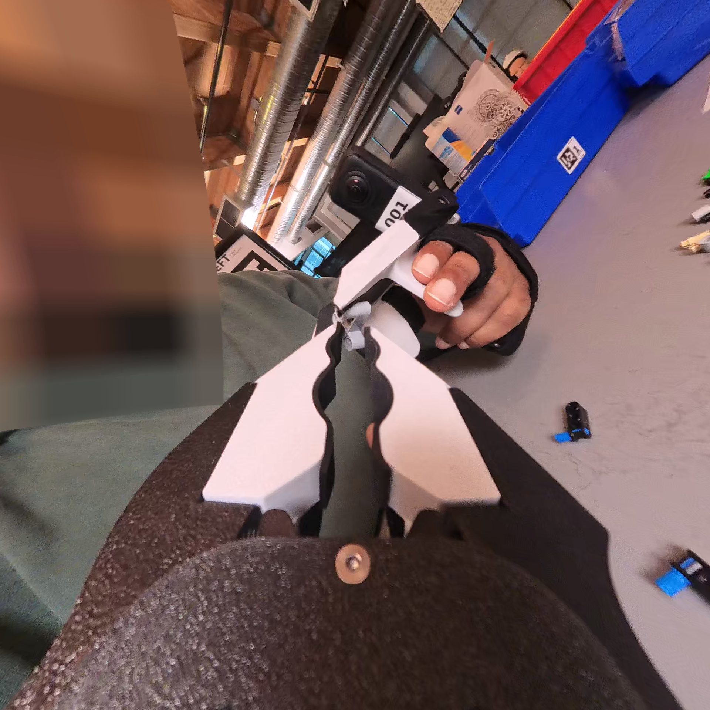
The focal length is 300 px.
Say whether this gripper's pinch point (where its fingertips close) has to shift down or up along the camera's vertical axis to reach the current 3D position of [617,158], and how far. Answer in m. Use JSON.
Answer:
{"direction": "up", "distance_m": 0.215}

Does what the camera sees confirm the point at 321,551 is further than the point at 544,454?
No

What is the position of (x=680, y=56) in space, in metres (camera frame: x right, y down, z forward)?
(0.370, -0.339, 0.338)

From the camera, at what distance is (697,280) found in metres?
0.169

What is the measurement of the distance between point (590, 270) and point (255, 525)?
1.027 ft

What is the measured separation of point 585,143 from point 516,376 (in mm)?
385

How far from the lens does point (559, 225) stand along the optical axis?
35.8cm

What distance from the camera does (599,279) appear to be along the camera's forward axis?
0.780 ft

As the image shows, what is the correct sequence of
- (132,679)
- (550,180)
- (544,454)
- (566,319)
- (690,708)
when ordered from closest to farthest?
(132,679), (690,708), (544,454), (566,319), (550,180)

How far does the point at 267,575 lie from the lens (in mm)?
48

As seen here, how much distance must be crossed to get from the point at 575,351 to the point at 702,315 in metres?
0.063

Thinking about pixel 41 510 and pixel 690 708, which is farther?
pixel 41 510

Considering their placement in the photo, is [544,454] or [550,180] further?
[550,180]

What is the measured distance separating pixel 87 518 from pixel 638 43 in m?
0.696

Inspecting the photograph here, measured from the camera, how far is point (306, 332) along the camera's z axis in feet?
1.161

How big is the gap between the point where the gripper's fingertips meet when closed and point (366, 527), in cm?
19.0

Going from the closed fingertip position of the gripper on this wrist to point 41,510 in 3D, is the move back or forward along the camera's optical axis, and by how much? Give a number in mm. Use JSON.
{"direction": "forward", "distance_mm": 38}

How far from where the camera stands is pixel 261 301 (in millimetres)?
370

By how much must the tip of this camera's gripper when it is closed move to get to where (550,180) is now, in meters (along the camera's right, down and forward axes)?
(0.256, -0.214, 0.237)

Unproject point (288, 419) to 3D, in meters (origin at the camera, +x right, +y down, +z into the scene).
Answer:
(-0.018, 0.018, 0.082)

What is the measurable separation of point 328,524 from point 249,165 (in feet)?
14.790

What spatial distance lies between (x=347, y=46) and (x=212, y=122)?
2311 mm

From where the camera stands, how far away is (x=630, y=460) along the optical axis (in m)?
0.138

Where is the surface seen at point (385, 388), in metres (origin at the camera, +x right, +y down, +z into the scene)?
(0.010, 0.011, 0.098)

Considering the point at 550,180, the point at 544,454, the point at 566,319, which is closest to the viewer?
the point at 544,454

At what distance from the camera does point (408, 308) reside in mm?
213

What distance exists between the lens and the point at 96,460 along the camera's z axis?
0.706 ft
